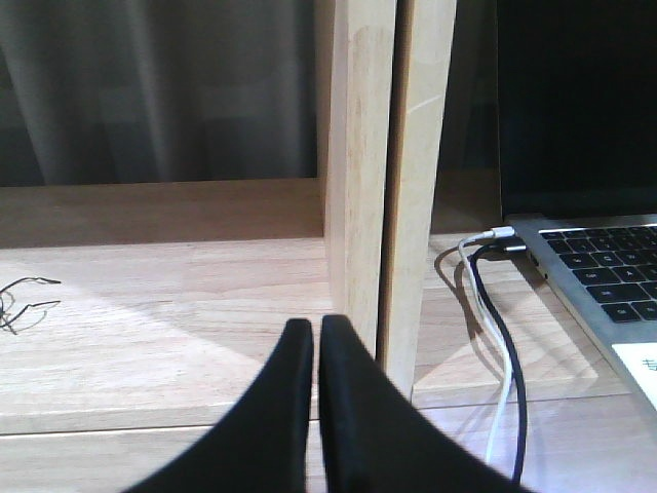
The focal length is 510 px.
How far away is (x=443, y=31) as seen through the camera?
0.200 metres

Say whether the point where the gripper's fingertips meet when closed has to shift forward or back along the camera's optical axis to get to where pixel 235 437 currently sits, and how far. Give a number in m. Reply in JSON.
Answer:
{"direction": "back", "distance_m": 0.050}

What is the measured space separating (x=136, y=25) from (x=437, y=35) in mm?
448

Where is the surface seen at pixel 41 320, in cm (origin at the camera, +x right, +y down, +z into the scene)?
(-19.0, 6.6, 35.1)

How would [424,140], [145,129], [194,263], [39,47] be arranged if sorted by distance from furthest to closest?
[145,129]
[39,47]
[194,263]
[424,140]

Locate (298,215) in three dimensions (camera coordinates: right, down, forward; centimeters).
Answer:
(-1.8, -1.0, 47.1)

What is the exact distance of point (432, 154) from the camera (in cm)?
22.5

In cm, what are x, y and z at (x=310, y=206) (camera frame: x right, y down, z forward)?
(-0.6, -1.8, 48.4)

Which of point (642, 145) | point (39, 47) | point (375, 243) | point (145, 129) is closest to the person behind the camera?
point (375, 243)

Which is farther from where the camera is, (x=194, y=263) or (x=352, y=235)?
(x=194, y=263)

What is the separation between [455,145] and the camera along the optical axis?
0.627m

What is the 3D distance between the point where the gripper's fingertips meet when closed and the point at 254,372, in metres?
0.199

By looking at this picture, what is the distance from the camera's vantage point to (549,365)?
31.5 cm

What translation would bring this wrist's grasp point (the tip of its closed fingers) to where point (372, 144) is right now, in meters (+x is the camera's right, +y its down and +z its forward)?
(0.023, -0.065, 0.097)

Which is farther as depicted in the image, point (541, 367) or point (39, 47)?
point (39, 47)

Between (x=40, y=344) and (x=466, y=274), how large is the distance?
0.305 meters

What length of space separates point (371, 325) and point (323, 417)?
177mm

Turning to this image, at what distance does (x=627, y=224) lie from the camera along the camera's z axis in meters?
0.431

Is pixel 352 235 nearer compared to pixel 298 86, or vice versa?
pixel 352 235

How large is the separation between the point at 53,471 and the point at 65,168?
1.316 feet

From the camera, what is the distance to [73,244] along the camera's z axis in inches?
17.19

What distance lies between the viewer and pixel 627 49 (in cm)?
43.4

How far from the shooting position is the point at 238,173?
0.643 metres

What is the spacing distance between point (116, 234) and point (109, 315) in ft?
0.374

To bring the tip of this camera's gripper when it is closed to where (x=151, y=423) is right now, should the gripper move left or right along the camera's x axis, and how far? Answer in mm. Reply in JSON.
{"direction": "left", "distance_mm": 96}

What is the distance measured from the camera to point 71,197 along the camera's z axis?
1.687 ft

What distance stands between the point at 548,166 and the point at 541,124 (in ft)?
0.122
